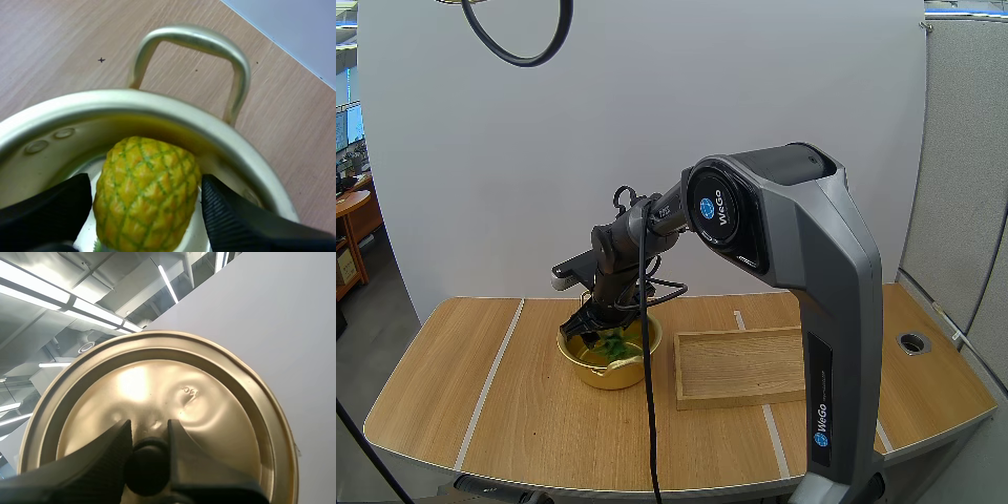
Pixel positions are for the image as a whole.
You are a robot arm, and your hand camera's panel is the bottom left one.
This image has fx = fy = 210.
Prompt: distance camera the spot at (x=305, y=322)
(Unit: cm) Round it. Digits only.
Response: 27

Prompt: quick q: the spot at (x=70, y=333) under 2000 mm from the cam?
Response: yes

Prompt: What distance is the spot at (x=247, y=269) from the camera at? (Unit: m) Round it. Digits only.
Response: 0.29

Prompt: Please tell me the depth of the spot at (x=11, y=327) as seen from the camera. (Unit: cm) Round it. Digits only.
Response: 89

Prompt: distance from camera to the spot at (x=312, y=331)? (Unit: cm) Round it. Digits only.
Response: 27

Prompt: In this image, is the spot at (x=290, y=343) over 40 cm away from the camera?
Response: no

